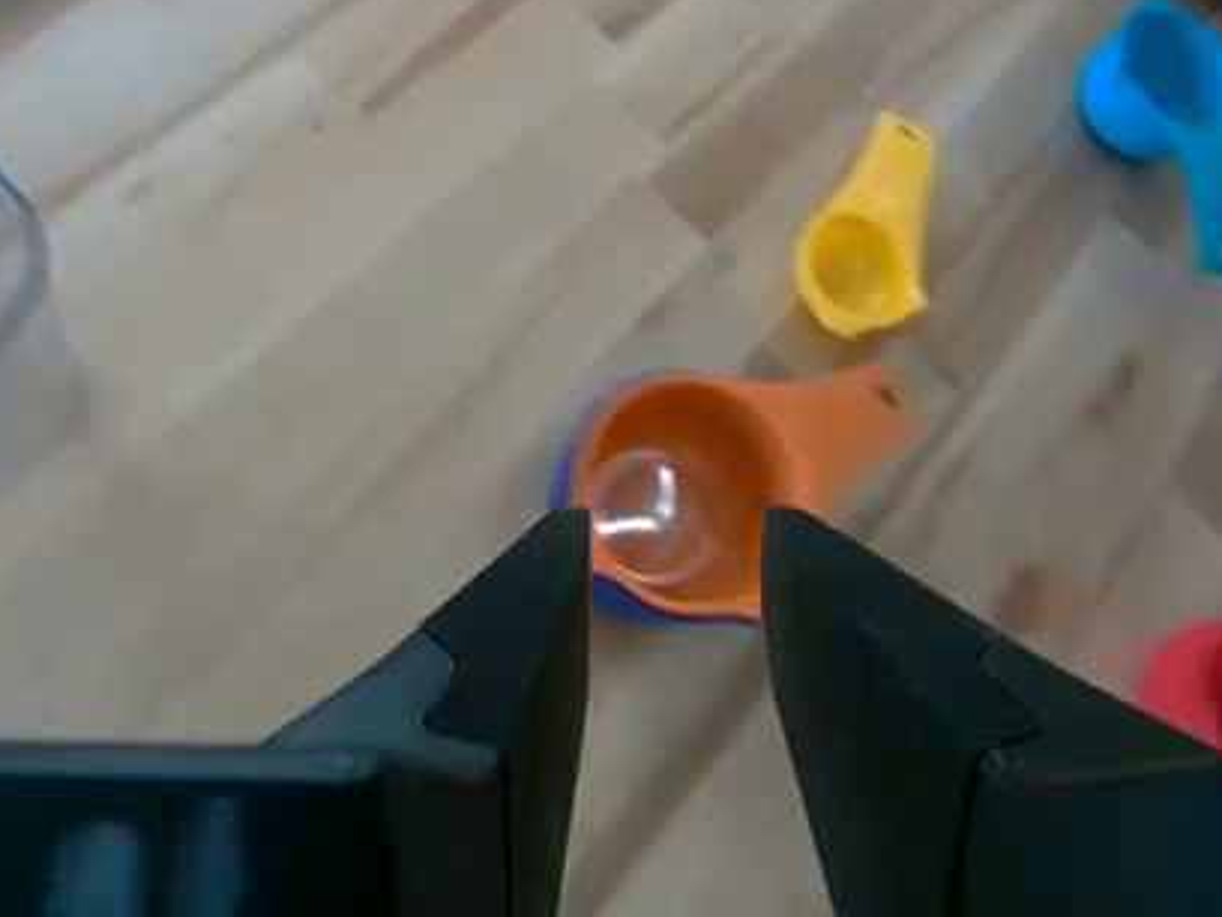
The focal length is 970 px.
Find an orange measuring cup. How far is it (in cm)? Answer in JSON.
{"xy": [702, 448], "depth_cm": 36.2}
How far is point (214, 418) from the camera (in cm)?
34.4
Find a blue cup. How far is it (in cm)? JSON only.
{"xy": [1163, 79], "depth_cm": 47.7}
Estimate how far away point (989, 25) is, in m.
0.505
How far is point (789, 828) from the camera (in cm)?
35.0
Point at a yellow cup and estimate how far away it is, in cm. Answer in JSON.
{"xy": [864, 241], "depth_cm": 42.0}
